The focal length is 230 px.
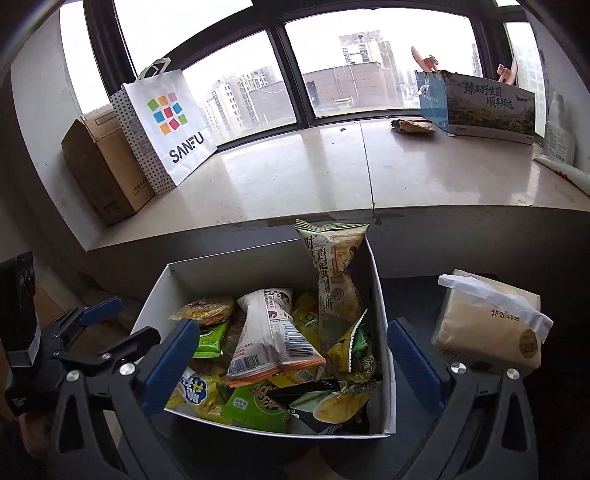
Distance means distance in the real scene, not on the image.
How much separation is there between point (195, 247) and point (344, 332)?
292 millimetres

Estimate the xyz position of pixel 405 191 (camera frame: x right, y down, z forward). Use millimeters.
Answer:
(148, -82, 258)

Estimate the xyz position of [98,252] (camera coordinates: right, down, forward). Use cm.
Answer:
(-61.6, -1.0, 53.3)

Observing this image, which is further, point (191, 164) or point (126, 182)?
point (191, 164)

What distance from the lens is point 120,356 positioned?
112 mm

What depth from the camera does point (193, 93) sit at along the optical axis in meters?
0.665

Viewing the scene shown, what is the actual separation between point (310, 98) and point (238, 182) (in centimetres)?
46.4

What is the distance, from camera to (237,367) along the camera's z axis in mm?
159

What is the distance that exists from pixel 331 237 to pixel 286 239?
100mm

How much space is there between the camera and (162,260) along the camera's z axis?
17.16 inches

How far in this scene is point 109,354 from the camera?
106 millimetres

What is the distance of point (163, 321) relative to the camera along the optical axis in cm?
28.0

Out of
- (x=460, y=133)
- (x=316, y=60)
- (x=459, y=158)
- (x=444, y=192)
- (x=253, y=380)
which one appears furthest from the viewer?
(x=316, y=60)

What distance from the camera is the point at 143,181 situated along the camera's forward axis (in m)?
0.604

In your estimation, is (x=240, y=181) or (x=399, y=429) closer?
(x=399, y=429)

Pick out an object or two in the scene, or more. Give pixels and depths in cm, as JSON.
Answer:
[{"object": "white box", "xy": [377, 295], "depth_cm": 18.0}]

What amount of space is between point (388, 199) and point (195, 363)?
0.310m

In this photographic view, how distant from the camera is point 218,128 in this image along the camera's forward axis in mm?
785
